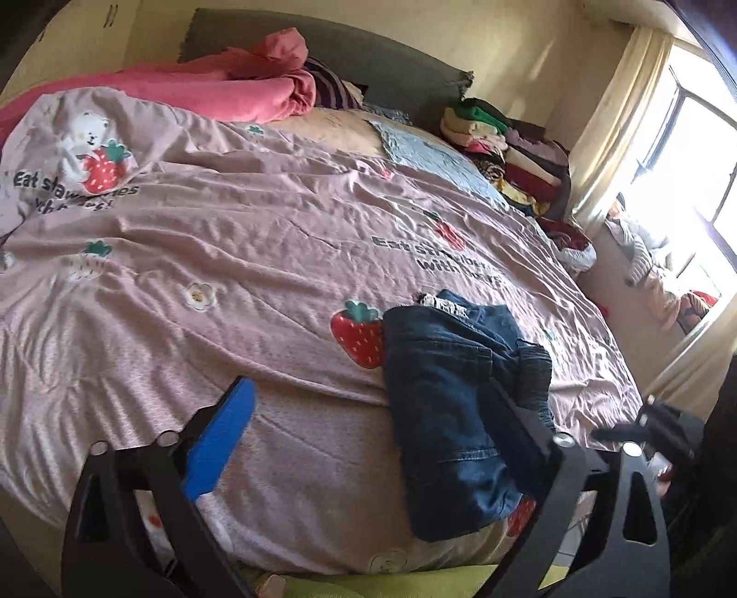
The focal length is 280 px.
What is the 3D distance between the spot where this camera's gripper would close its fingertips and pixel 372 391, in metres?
0.088

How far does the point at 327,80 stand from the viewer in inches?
45.14

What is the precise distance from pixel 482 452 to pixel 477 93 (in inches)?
102.24

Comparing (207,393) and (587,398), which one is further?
(587,398)

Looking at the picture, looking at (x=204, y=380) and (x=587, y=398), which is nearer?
(x=204, y=380)

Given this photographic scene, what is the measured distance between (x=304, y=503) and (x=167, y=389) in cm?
11.8

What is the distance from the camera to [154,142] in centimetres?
29.4

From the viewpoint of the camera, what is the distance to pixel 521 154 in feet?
4.876

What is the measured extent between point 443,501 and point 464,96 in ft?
7.711

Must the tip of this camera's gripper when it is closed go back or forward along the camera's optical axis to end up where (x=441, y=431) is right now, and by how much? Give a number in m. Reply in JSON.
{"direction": "forward", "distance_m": 0.045}

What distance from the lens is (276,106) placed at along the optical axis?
0.682 meters

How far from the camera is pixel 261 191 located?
337mm

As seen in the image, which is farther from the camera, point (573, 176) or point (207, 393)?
point (573, 176)

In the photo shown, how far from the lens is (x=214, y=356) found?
17.9cm

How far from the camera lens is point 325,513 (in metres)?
0.148

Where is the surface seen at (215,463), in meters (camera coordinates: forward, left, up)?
(0.071, 0.049, -0.052)

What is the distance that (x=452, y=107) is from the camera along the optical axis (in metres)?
1.657

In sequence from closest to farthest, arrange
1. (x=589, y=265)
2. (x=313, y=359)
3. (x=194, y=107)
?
(x=313, y=359) < (x=194, y=107) < (x=589, y=265)

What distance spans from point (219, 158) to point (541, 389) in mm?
510

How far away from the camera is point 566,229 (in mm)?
1474

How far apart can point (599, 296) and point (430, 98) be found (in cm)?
179.3

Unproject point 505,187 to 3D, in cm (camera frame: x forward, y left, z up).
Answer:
(156.9, -91.3, 74.4)

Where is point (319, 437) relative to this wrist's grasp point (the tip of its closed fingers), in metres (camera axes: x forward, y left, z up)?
(0.046, 0.031, -0.058)

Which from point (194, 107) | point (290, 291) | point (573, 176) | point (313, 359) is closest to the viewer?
point (313, 359)

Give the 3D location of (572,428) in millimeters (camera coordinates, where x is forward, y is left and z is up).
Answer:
(253, -255, -155)

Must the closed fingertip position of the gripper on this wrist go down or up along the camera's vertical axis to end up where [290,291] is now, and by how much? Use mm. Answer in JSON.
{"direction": "up", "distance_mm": 45}

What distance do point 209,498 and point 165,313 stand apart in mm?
143
